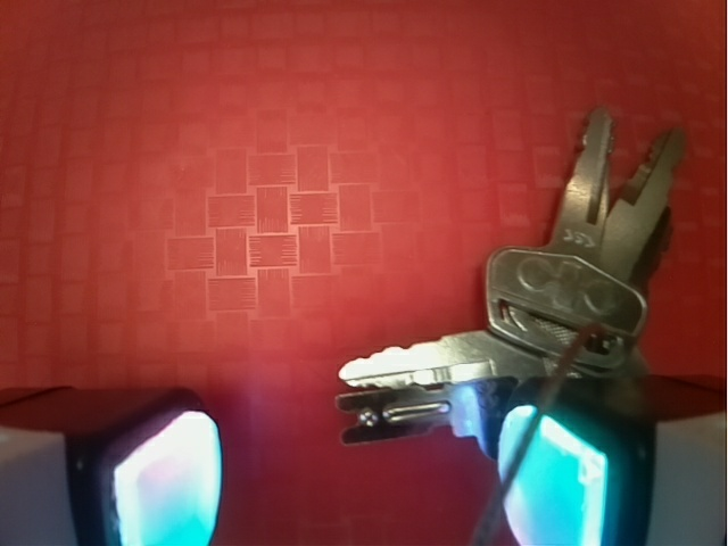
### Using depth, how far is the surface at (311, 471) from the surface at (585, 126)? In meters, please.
0.097 meters

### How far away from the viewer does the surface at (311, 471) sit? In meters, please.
0.076 meters

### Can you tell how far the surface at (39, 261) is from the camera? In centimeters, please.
7.9 centimeters

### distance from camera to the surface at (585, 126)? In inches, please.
3.2 inches

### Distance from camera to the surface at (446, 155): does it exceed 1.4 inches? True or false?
True

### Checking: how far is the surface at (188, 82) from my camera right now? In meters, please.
0.083 meters

